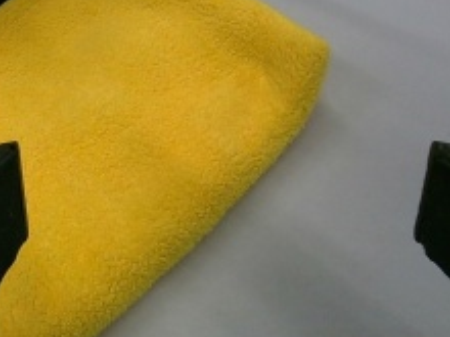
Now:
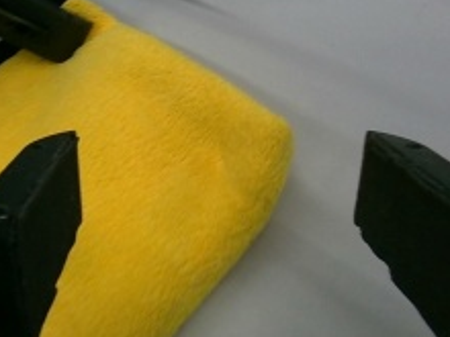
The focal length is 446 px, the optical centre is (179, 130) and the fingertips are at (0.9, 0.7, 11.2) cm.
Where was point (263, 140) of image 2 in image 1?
[306, 57]
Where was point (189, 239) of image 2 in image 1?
[238, 136]
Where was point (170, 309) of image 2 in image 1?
[223, 191]
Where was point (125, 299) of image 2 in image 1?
[185, 179]
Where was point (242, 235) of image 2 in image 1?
[282, 137]
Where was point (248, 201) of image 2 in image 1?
[289, 108]
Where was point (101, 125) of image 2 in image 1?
[152, 44]
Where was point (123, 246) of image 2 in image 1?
[181, 138]
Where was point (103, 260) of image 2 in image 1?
[163, 149]
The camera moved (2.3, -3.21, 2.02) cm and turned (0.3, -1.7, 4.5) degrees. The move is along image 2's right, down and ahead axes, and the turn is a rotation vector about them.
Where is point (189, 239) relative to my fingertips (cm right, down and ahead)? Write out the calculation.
Match in image 1: (238, 136)
Lens distortion: small
Corrected for the turn = (238, 136) rotated by (-0.3, 1.7, -4.5) degrees = (252, 133)
Disparity in y = 133 - 239 = -106 px
Pixels from centre = 133 - 130 = 3 px
Depth = (focal length * move down - pixels from centre * move ahead) / disparity = (446 * (-3.21) - 3 * 2.02) / (-106) = (-1431.66 - 6.06) / (-106) = -1437.72 / (-106) = 13.6 cm
Right of the camera = (x - centre x) * depth / focal length = (189 - 179) * 13.6 / 446 = 0.3 cm
Down from the camera = (y - centre y) * depth / focal length = (239 - 130) * 13.6 / 446 = 3.3 cm
From the fingertips = (right, down, depth) - fingertips = (0.3, 3.3, 13.6) - (0.9, 0.7, 11.2) = (-0.6, 2.6, 2.4) cm
Between the fingers? no
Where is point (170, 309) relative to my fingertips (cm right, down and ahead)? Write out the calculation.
Match in image 1: (223, 191)
Lens distortion: small
Corrected for the turn = (223, 191) rotated by (-0.3, 1.7, -4.5) degrees = (241, 189)
Disparity in y = 189 - 309 = -120 px
Pixels from centre = 189 - 130 = 59 px
Depth = (focal length * move down - pixels from centre * move ahead) / disparity = (446 * (-3.21) - 59 * 2.02) / (-120) = (-1431.66 - 119.18) / (-120) = -1550.84 / (-120) = 12.9 cm
Right of the camera = (x - centre x) * depth / focal length = (170 - 179) * 12.9 / 446 = -0.3 cm
Down from the camera = (y - centre y) * depth / focal length = (309 - 130) * 12.9 / 446 = 5.2 cm
From the fingertips = (right, down, depth) - fingertips = (-0.3, 5.2, 12.9) - (0.9, 0.7, 11.2) = (-1.2, 4.5, 1.7) cm
Between the fingers? no
